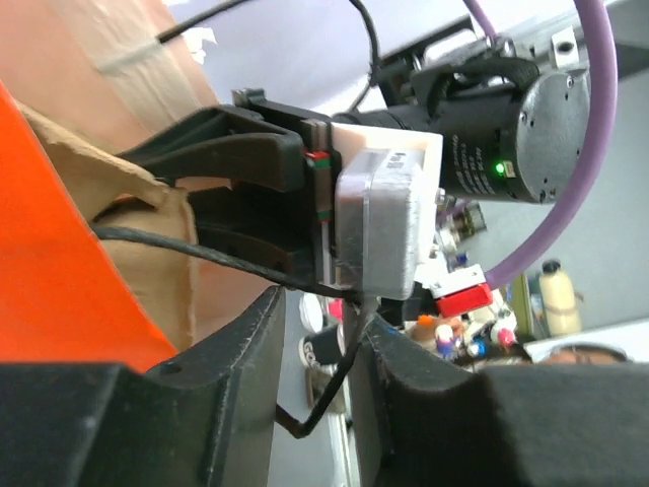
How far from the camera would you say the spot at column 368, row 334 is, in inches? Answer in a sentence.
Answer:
The z-distance from the camera to the spot at column 368, row 334 is 3.8 inches.
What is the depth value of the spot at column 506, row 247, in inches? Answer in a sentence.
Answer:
The spot at column 506, row 247 sits 99.2 inches from the camera.
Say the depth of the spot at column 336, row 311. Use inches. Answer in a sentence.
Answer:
The range from the camera to the spot at column 336, row 311 is 39.6 inches.
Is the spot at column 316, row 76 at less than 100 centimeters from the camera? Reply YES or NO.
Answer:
YES.
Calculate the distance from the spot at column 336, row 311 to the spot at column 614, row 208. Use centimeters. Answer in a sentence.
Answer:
The straight-line distance between the spot at column 336, row 311 and the spot at column 614, row 208 is 211.9 centimeters.
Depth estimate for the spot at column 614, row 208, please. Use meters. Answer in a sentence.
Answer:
From the viewpoint of this photo, the spot at column 614, row 208 is 2.261 meters away.
